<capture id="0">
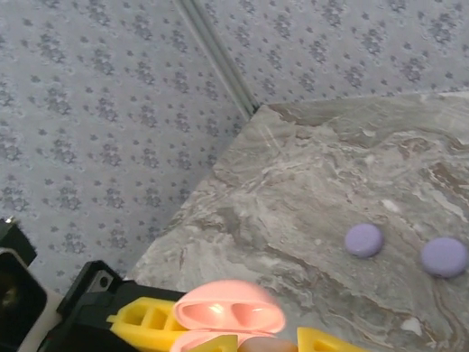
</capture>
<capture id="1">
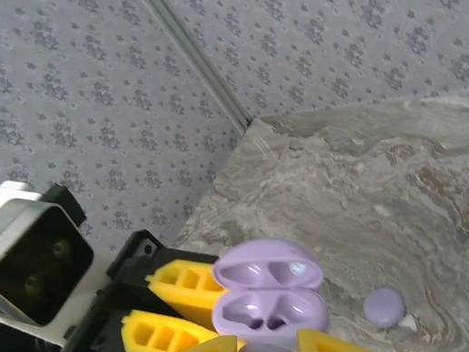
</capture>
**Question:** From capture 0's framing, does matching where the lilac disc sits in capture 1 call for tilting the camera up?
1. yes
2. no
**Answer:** 1

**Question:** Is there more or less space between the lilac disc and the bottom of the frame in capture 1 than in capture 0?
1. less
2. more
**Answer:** 1

